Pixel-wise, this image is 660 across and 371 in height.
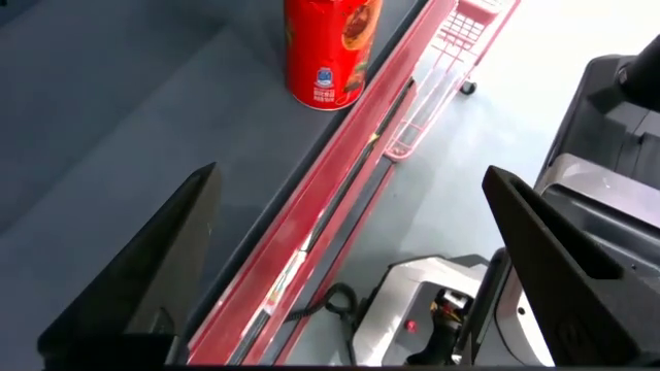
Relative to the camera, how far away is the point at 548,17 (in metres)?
1.764

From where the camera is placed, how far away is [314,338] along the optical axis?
107.7cm

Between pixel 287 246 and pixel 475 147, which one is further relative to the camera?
pixel 475 147

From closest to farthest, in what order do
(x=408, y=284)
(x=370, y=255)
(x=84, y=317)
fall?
1. (x=84, y=317)
2. (x=408, y=284)
3. (x=370, y=255)

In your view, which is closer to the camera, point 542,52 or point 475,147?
point 475,147

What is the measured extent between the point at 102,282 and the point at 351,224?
1.083 m

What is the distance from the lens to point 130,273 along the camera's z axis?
0.082 meters

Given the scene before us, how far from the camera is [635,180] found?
0.394 meters

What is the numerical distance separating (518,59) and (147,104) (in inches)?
71.19

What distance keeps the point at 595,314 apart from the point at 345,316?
104.4 centimetres

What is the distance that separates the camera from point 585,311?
80mm

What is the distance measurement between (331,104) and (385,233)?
0.992m

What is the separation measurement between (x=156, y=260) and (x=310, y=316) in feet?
3.516

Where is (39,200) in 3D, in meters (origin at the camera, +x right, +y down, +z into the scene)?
(-0.208, 0.006, 0.242)

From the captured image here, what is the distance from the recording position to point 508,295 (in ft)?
1.184

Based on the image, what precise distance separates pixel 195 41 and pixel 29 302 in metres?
0.238

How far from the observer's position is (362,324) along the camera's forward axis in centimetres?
89.5

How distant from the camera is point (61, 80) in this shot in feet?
0.931

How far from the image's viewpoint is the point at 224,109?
280 mm

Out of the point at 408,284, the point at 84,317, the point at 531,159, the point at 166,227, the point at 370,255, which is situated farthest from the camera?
the point at 531,159

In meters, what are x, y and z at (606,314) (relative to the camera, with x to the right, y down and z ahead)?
(0.061, 0.027, 0.075)

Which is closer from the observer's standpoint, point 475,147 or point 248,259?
point 248,259

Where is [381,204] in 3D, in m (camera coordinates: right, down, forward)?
(0.192, 0.047, 1.258)
